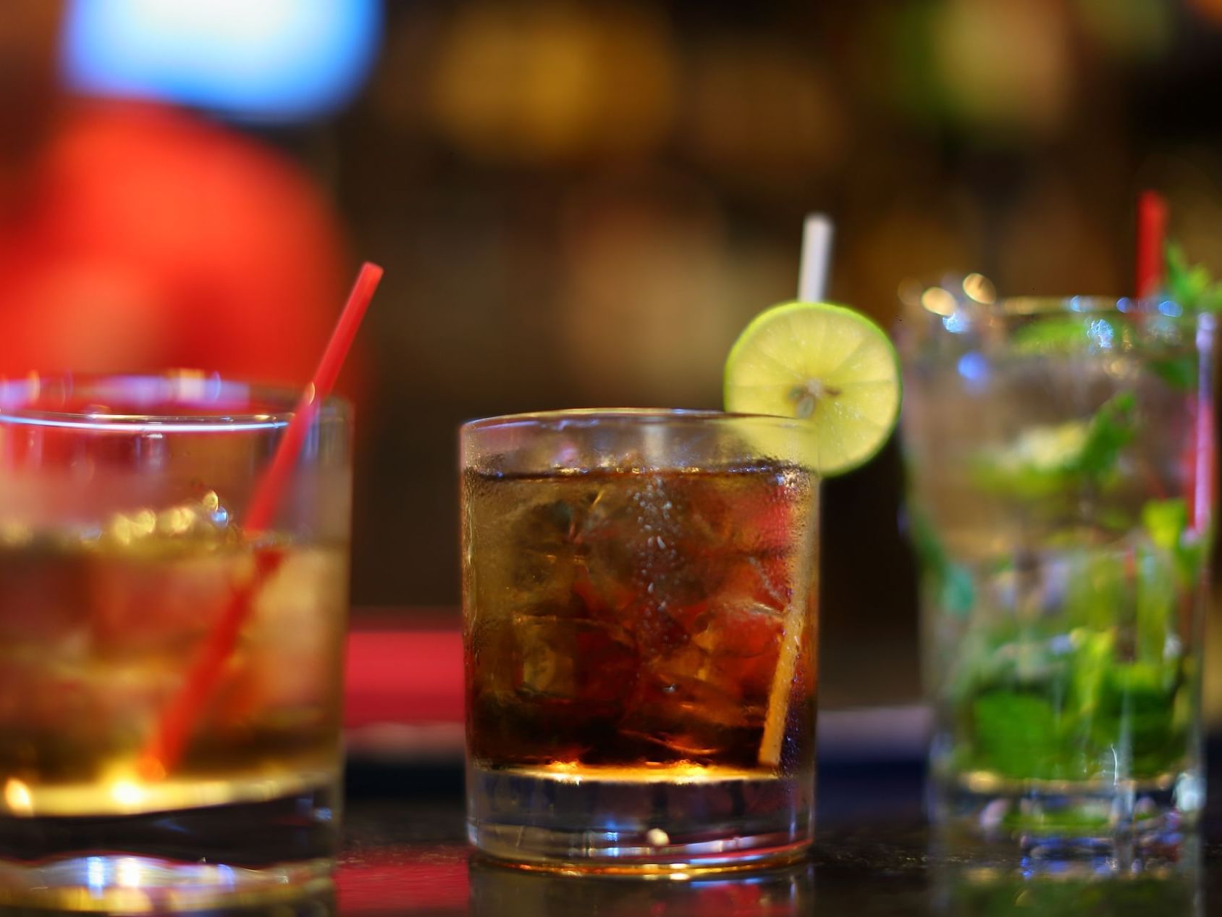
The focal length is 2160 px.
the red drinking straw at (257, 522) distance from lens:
478 mm.
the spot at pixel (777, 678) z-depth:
481 mm.
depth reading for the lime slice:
515 mm.
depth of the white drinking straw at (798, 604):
488 mm.
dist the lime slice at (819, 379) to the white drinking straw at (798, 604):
59 mm.
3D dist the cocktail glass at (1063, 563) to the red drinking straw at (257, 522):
201 mm.
